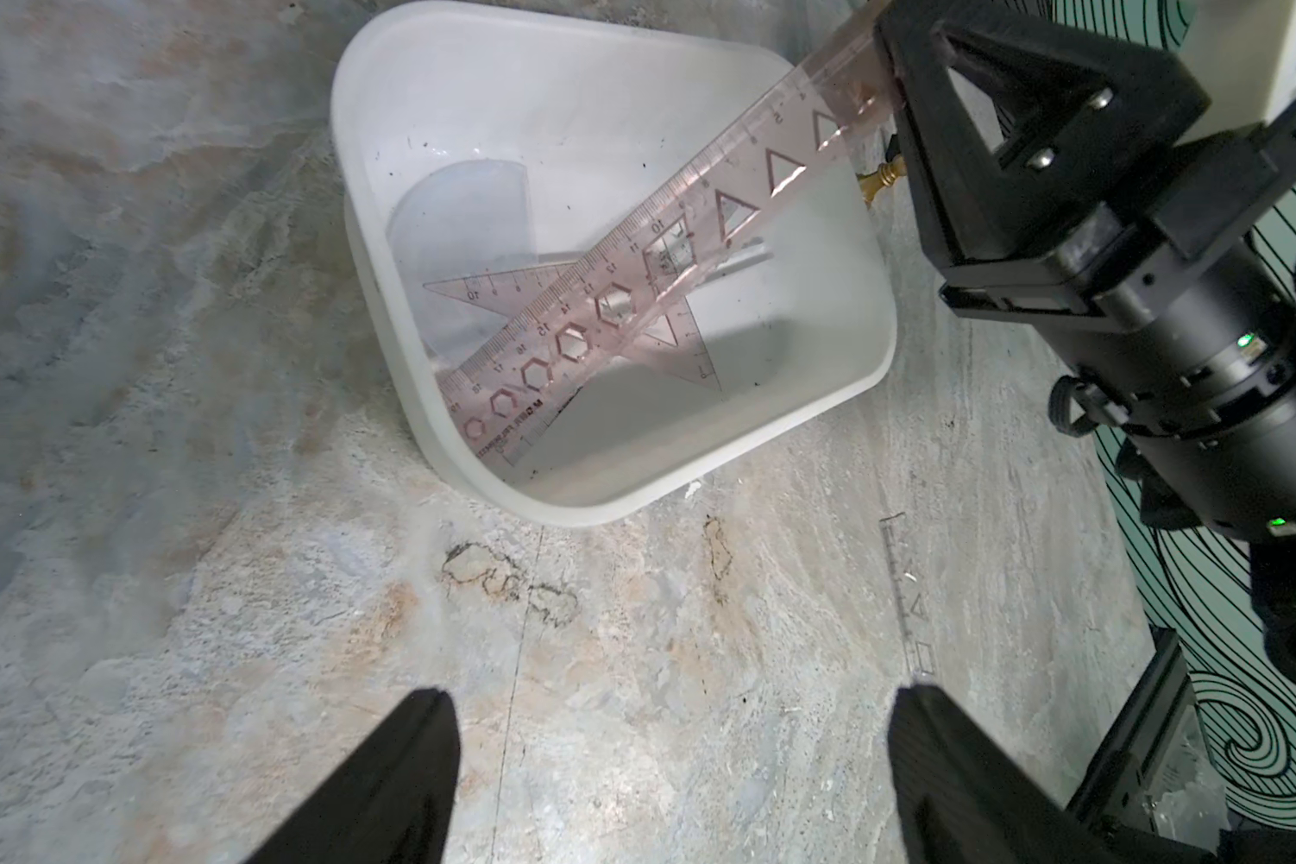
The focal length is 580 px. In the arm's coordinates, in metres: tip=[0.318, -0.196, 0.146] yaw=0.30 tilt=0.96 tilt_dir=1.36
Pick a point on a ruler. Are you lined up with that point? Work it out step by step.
Ruler: at (833, 101)
Going straight down, the gripper lands at: (444, 653)
Error right in the picture ≈ 0.074 m
Error up in the picture ≈ 0.168 m
Picture right, in the arm's axes = (cos(yaw), sin(yaw)) = (cos(0.30), sin(0.30)) = (0.955, 0.296)
Picture up, in the arm's axes = (-sin(yaw), cos(yaw)) = (-0.296, 0.955)
Move = error right × picture right + error up × picture up = 0.074 × (0.955, 0.296) + 0.168 × (-0.296, 0.955) = (0.021, 0.182) m
Goal = tip + move = (0.318, -0.196) + (0.021, 0.182) = (0.339, -0.014) m
Distance to move = √(0.021² + 0.182²) = 0.183 m
Lined up (within 0.02 m)? 0.183 ≥ 0.02, so no
